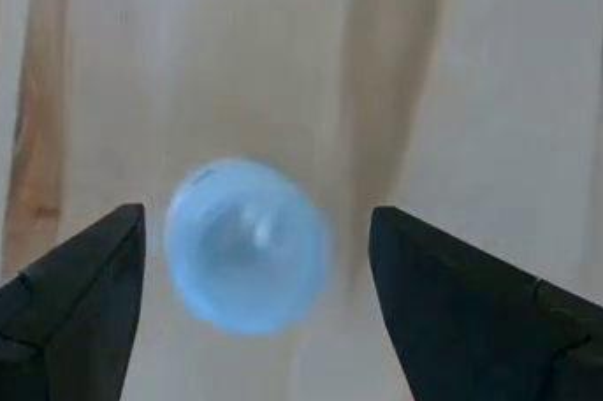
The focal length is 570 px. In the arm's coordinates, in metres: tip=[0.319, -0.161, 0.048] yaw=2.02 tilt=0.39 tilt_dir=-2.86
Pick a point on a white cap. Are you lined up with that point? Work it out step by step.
White cap: at (247, 247)
Where the gripper would land: (269, 234)
Offset right in the picture ≈ -0.004 m
Offset up in the picture ≈ -0.002 m
Picture right, in the arm's axes = (cos(yaw), sin(yaw)) = (cos(2.02), sin(2.02)) = (-0.434, 0.901)
Picture up, in the arm's axes = (-sin(yaw), cos(yaw)) = (-0.901, -0.434)
Move = offset right × picture right + offset up × picture up = -0.004 × (-0.434, 0.901) + (-0.002) × (-0.901, -0.434) = (0.004, -0.003) m
New position = tip + move = (0.319, -0.161) + (0.004, -0.003) = (0.323, -0.164) m
Distance to move = √(0.004² + (-0.003)²) = 0.005 m
Lined up (within 0.02 m)? 0.005 < 0.02, so yes
